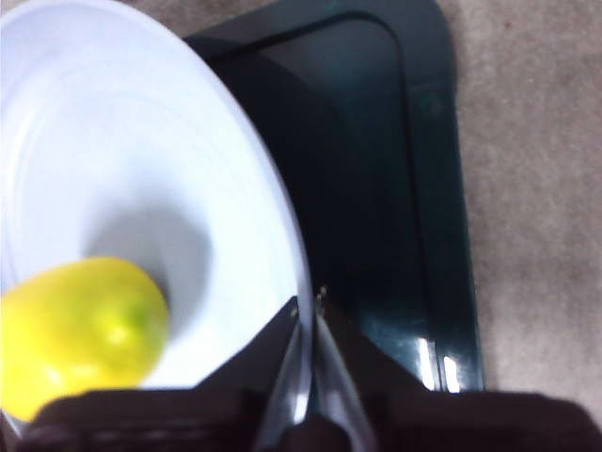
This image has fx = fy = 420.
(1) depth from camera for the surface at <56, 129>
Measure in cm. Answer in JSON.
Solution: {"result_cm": 17.5}
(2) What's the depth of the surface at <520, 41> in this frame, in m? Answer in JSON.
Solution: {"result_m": 0.110}
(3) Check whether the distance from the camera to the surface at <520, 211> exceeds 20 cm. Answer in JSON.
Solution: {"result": false}
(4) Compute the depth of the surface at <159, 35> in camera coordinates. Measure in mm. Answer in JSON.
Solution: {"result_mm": 123}
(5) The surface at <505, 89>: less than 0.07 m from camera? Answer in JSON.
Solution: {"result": false}
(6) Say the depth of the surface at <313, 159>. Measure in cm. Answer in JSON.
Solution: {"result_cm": 13.7}
